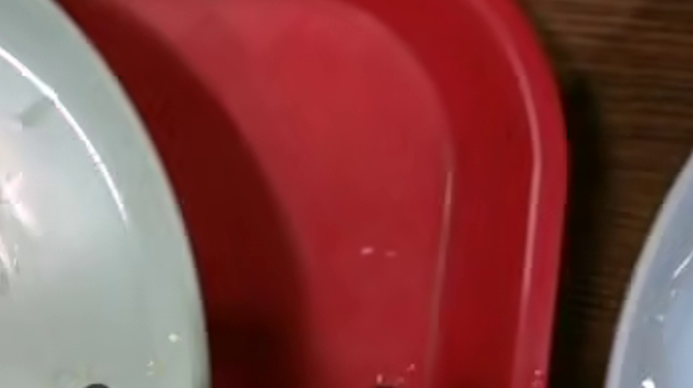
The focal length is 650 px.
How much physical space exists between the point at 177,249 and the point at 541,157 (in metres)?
0.060

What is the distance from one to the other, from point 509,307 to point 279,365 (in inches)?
1.67

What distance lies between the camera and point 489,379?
0.111m

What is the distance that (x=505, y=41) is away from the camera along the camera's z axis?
106 millimetres

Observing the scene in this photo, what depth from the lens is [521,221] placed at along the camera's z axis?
0.108 meters

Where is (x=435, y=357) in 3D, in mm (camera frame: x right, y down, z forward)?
(15, 29, 121)

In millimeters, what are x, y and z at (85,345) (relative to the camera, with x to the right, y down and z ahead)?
(-48, 28, 113)

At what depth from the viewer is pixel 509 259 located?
0.359ft

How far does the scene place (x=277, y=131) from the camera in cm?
12.3

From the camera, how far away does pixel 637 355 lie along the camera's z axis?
0.116 m

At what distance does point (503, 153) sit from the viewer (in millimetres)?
112

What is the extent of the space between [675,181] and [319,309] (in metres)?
0.066

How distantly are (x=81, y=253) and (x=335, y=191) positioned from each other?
4.8 centimetres

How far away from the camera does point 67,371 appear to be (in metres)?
0.114

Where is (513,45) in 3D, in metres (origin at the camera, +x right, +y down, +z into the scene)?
(0.025, -0.023, 0.106)

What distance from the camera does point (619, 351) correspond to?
11.6cm

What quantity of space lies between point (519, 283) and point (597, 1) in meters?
0.055
